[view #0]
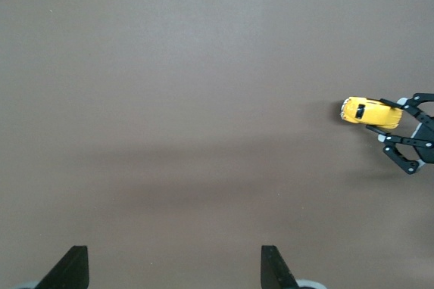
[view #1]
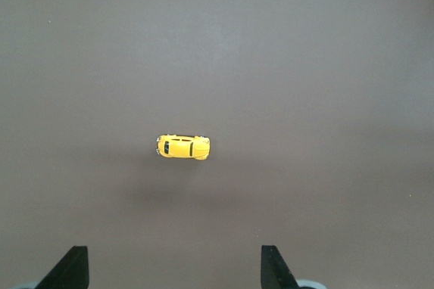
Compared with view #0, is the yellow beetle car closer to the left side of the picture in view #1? yes
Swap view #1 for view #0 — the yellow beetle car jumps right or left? right
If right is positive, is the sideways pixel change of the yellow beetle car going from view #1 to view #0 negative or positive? positive
